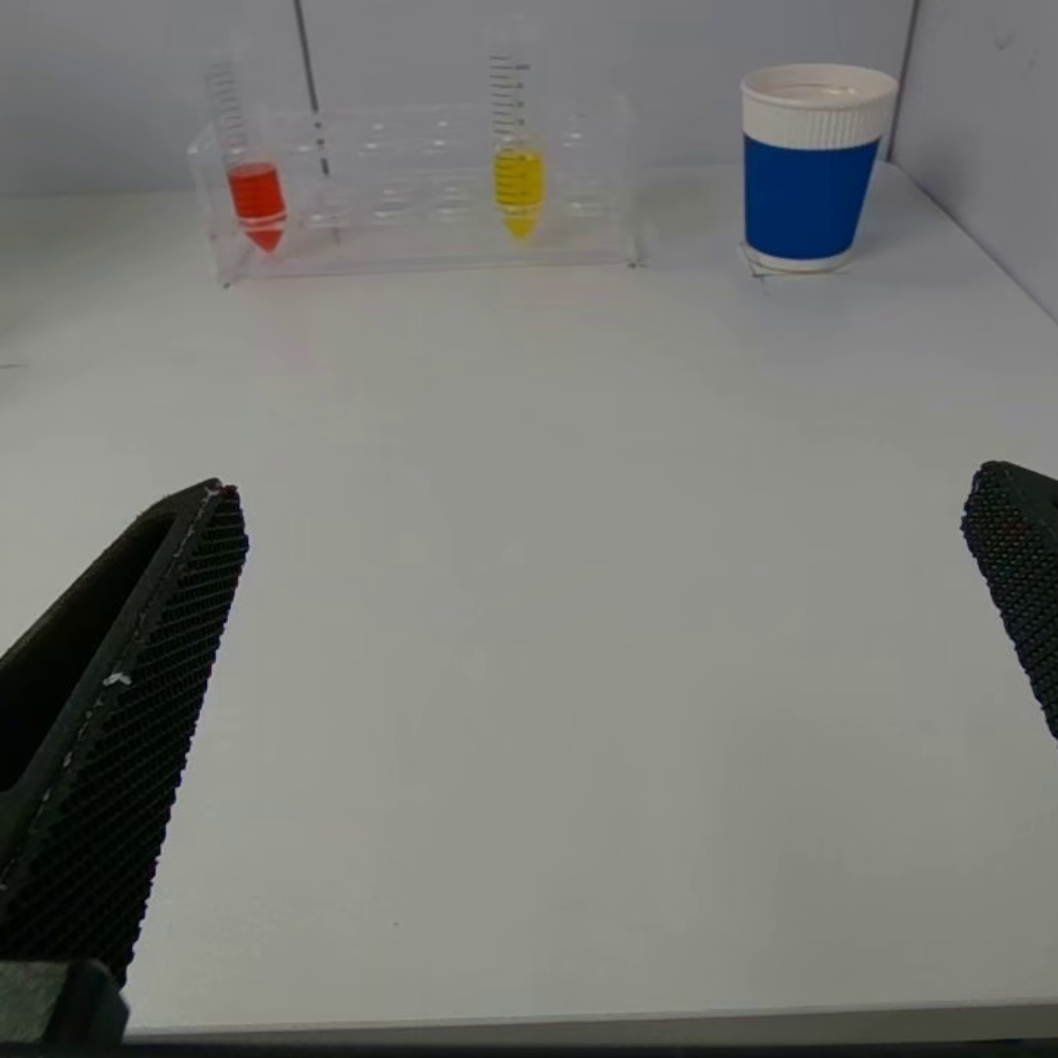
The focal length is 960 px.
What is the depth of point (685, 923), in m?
0.226
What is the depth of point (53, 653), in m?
0.093
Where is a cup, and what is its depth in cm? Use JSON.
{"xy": [814, 105], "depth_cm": 45.8}
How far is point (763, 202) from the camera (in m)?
0.501
